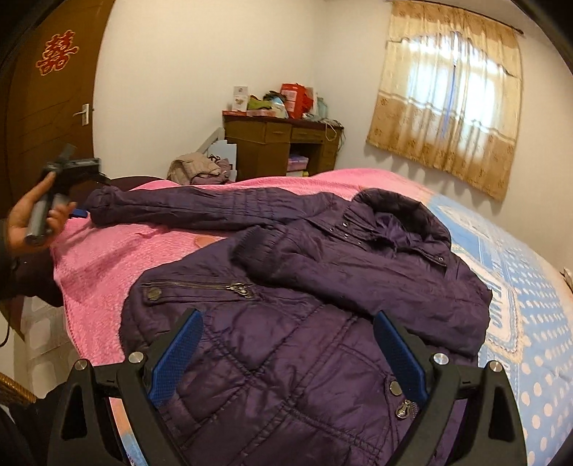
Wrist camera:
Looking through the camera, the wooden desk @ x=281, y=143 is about 1.648 meters away.
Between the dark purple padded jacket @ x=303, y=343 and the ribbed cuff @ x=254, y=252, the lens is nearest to the dark purple padded jacket.
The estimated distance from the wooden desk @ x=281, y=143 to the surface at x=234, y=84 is 0.743 meters.
